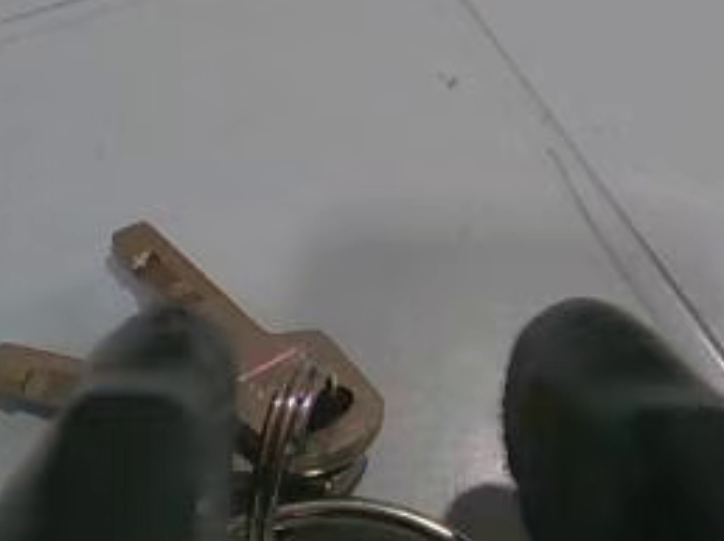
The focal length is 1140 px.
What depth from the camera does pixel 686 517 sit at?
0.07m

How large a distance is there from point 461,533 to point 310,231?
0.132 ft

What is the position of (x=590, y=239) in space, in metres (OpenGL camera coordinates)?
(0.026, 0.004, -0.136)

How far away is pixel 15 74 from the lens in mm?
147

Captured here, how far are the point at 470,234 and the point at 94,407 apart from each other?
6.1 cm

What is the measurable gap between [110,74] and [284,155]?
2.7 centimetres

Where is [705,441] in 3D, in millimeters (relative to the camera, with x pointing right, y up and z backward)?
(23, -12, -79)

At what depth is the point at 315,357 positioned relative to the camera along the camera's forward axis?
11.9 cm

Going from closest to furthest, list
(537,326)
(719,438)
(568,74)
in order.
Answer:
(719,438) → (537,326) → (568,74)

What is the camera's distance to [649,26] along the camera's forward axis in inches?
6.40

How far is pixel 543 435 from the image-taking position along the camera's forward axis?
99mm

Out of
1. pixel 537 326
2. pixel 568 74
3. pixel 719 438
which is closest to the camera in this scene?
pixel 719 438

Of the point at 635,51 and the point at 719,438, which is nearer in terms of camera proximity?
the point at 719,438

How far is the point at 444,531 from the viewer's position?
10.8 centimetres

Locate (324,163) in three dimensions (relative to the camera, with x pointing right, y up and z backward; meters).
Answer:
(-0.005, 0.013, -0.140)

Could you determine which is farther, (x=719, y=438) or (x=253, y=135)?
(x=253, y=135)

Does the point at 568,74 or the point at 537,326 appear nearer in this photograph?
the point at 537,326

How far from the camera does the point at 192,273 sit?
0.416 ft

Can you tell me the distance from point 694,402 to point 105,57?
0.311 ft

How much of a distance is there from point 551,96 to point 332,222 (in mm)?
37

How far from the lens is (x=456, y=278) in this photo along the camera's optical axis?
5.16 inches

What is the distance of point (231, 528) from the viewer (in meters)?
0.11

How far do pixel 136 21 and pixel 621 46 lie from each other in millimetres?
67
